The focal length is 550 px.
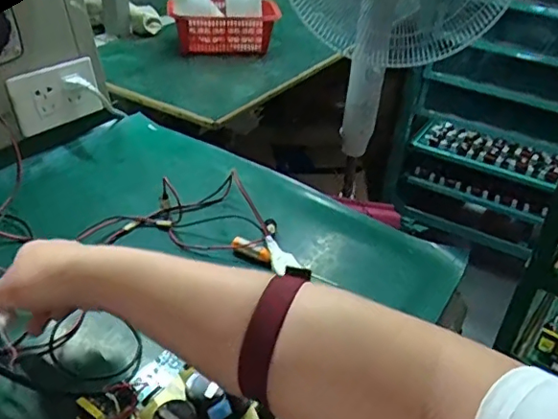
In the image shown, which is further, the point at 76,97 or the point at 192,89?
the point at 192,89

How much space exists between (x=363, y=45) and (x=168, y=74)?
1.205 ft

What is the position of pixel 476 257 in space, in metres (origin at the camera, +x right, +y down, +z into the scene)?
(0.535, 0.129, 1.488)

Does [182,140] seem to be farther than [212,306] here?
Yes

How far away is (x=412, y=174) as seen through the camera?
162.6cm

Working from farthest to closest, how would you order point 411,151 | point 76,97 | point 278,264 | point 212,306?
point 411,151
point 76,97
point 278,264
point 212,306

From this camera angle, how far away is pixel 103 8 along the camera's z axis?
3.652 feet

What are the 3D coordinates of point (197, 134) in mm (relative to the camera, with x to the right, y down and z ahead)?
(-137, -125, 925)

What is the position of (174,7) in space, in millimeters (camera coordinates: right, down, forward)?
(-196, -381, 1037)

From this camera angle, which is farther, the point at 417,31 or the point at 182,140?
the point at 417,31

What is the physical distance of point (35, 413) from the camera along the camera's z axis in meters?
0.435

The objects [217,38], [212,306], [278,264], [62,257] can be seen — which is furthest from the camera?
[217,38]

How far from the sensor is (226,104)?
949mm

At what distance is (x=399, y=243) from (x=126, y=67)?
25.60 inches

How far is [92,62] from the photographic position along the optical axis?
0.739 m

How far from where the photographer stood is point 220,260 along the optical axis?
597 mm

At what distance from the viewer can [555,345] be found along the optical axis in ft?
2.112

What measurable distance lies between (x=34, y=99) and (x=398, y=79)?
1.044m

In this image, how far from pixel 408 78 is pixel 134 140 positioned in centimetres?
92.6

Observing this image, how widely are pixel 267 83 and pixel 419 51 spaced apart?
0.567m

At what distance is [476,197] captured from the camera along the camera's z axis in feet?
5.004

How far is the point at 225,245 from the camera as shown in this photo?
603 millimetres

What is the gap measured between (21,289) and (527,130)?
4.104 feet
